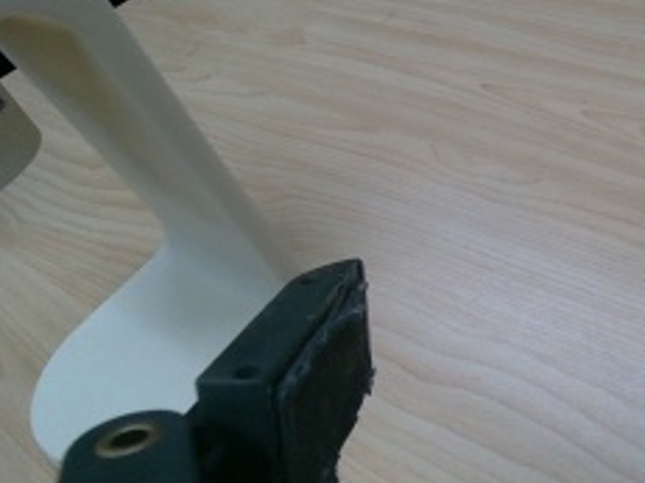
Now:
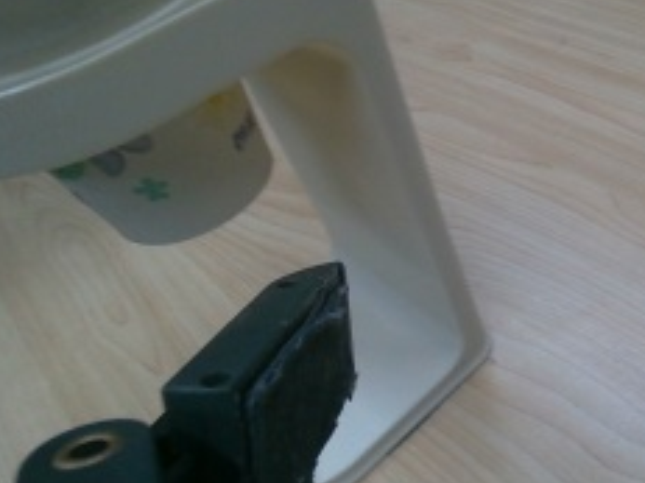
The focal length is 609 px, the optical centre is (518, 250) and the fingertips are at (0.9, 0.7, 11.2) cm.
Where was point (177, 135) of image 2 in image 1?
out of view
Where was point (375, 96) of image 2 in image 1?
[120, 62]
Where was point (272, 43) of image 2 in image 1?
out of view
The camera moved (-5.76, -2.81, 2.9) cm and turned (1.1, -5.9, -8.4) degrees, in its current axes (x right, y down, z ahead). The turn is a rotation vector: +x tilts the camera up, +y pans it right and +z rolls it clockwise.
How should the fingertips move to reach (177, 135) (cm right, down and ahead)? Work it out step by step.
Match in image 1: out of view, so can't triangulate
Depth ≈ 16.1 cm
Right of the camera = (x - centre x) * depth / focal length = (177 - 518) * 16.1 / 609 = -9.0 cm
Down from the camera = (y - centre y) * depth / focal length = (135 - 250) * 16.1 / 609 = -3.0 cm
Offset = (right, down, depth) - fingertips = (-9.0, -3.0, 16.1) - (0.9, 0.7, 11.2) = (-9.9, -3.7, 4.9) cm
Would closing now pinch that exact spot? no
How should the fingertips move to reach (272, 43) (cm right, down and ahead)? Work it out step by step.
Match in image 1: out of view, so can't triangulate
Depth ≈ 14.9 cm
Right of the camera = (x - centre x) * depth / focal length = (272 - 518) * 14.9 / 609 = -6.0 cm
Down from the camera = (y - centre y) * depth / focal length = (43 - 250) * 14.9 / 609 = -5.1 cm
Offset = (right, down, depth) - fingertips = (-6.0, -5.1, 14.9) - (0.9, 0.7, 11.2) = (-6.9, -5.8, 3.7) cm
Would closing now pinch that exact spot? no
